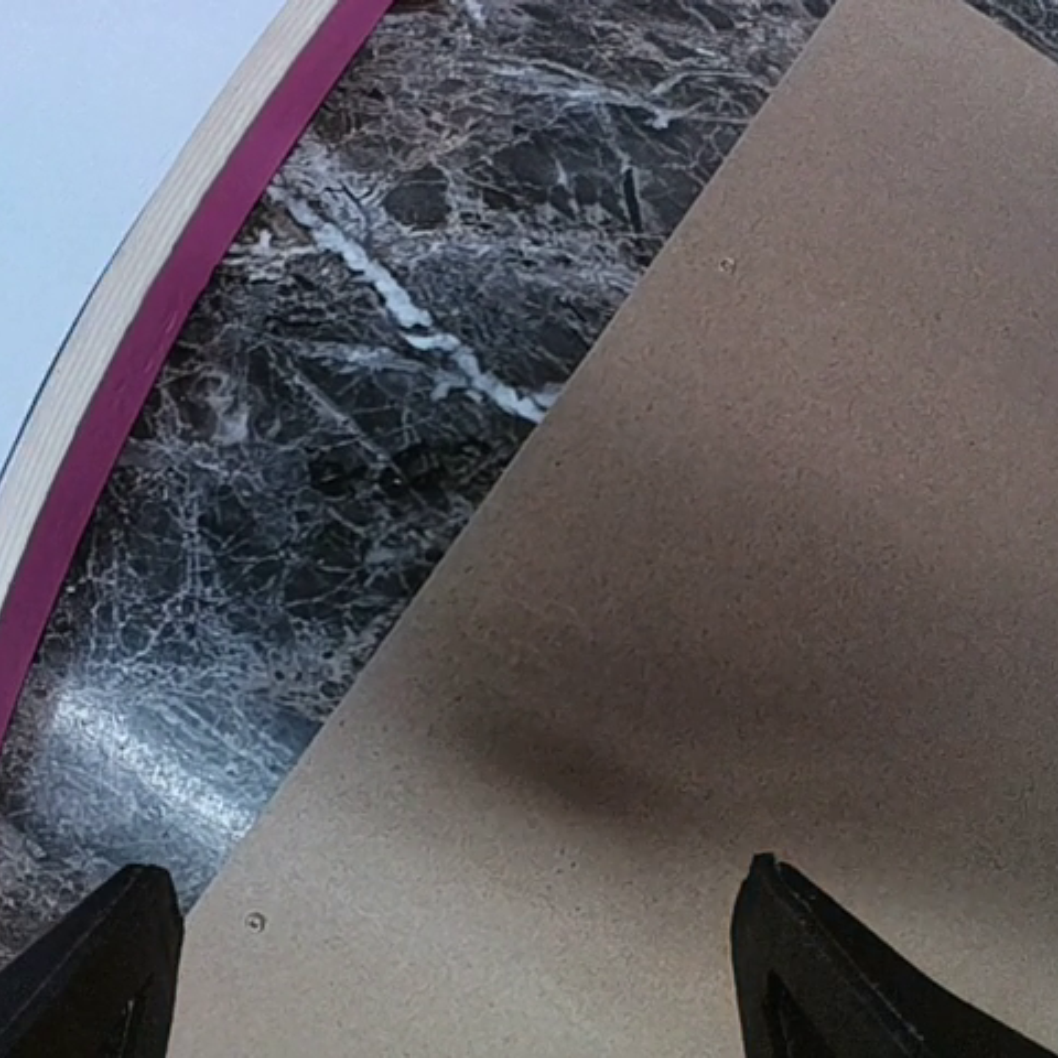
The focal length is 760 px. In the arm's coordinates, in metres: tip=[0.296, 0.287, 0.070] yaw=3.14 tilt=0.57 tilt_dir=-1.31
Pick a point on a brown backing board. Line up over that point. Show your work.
Brown backing board: pixel (814, 589)
Spot straight below the gripper: (501, 814)
Gap right in the picture ≈ 0.064 m
Gap up in the picture ≈ 0.044 m
Picture right, in the arm's axes = (cos(yaw), sin(yaw)) = (cos(3.14), sin(3.14)) = (-1.000, 0.002)
Picture up, in the arm's axes = (-sin(yaw), cos(yaw)) = (-0.002, -1.000)
Move = gap right * picture right + gap up * picture up = 0.064 * (-1.000, 0.002) + 0.044 * (-0.002, -1.000) = (-0.064, -0.044) m
Target = tip + move = (0.296, 0.287) + (-0.064, -0.044) = (0.232, 0.243) m
Distance to move = sqrt((-0.064)^2 + (-0.044)^2) = 0.078 m
Lined up to begin with (within 0.02 m)? 0.078 >= 0.02, so no
